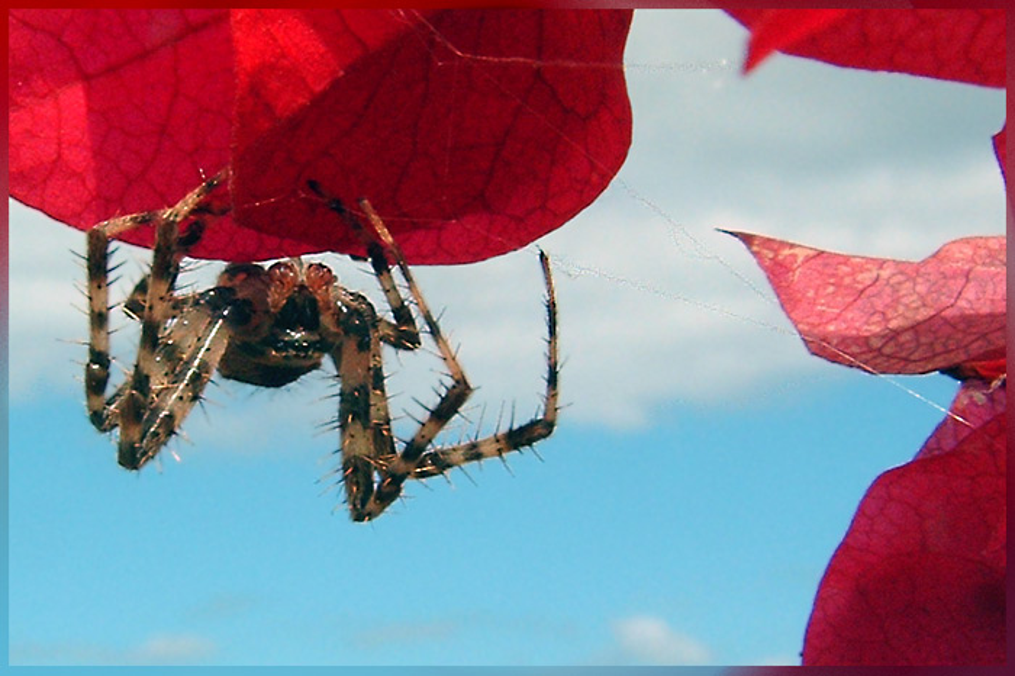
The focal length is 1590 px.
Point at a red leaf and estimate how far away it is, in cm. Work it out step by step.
Position in the image: (324, 119)
Edge pixels: (10, 115), (628, 128)
Size in pixels = sqrt((628 - 10)^2 + (128 - 115)^2) = 618 px
Real size ≈ 3.2 cm
Distance = focal length * real size / size in pixels = 1590 * 3.2 / 618 = 8.2 cm
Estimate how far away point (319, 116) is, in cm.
7.7
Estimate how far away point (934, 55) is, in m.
0.078
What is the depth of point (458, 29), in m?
0.077
